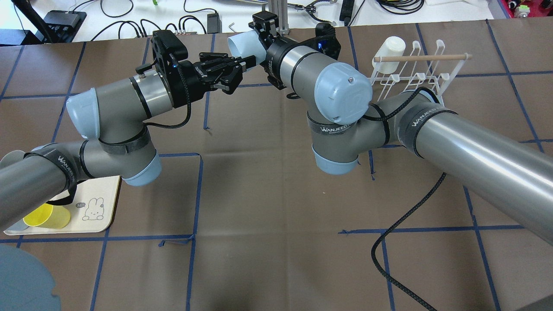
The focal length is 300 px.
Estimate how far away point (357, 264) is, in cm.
74.4
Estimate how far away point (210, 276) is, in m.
0.753
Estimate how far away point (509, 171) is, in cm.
31.4
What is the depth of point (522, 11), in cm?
110.8
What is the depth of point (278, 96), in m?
0.961
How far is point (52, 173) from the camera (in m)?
0.483
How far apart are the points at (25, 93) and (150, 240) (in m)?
0.726
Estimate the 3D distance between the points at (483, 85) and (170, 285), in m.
1.075
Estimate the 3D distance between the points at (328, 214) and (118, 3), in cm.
126.5
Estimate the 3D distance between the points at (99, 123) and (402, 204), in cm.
72.1
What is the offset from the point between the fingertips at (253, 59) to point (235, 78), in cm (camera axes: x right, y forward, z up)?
-2.8, -5.6, -5.3
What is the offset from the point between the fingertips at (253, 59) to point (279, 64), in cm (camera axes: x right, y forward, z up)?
5.3, -9.9, -4.0
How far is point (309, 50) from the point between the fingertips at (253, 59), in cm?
17.3
